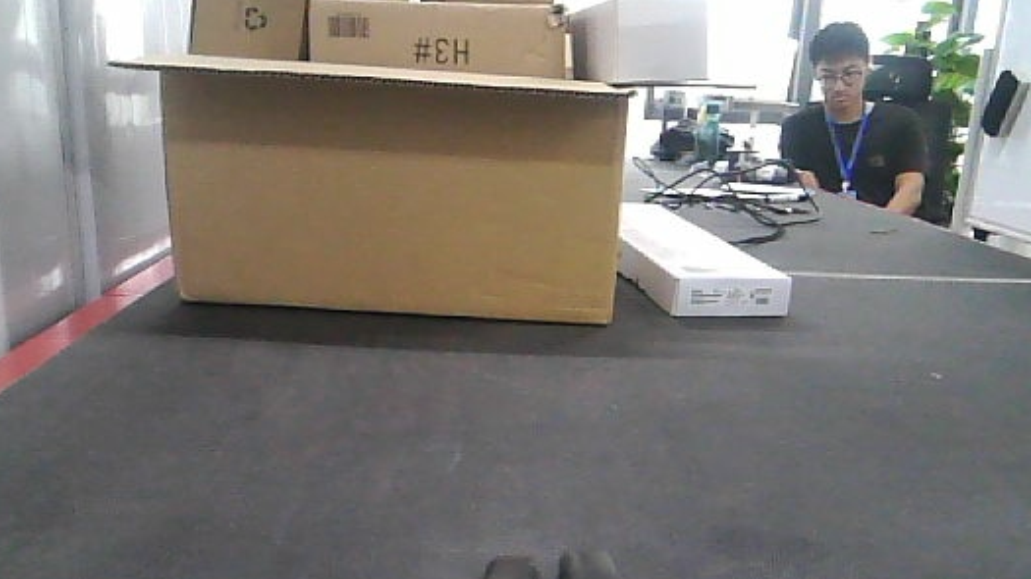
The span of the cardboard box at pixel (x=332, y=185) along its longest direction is 448 millimetres.
